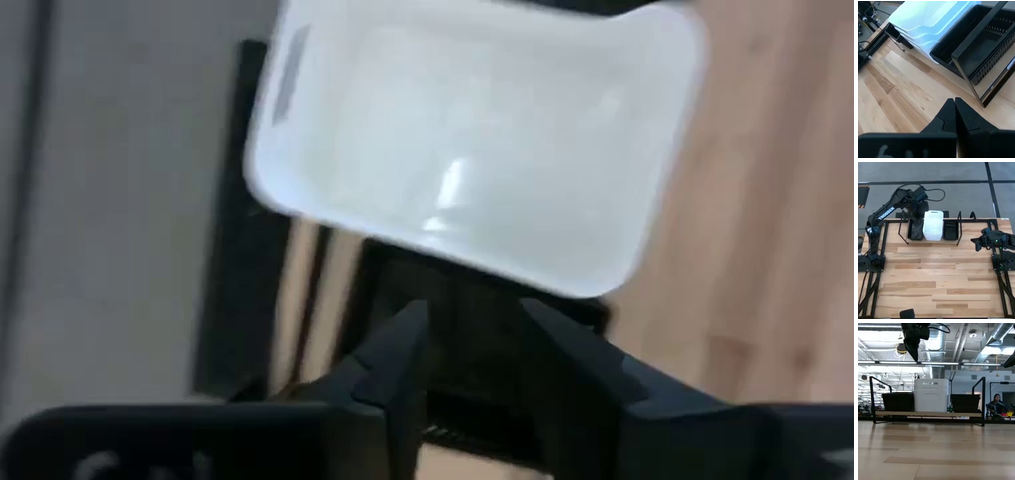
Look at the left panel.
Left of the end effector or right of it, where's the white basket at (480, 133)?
To line up with the white basket at (480, 133), the gripper must shift right.
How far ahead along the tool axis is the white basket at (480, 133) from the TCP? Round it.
Moving straight along its axis, the tool tip reaches the level of the white basket at (480, 133) after 15 centimetres.
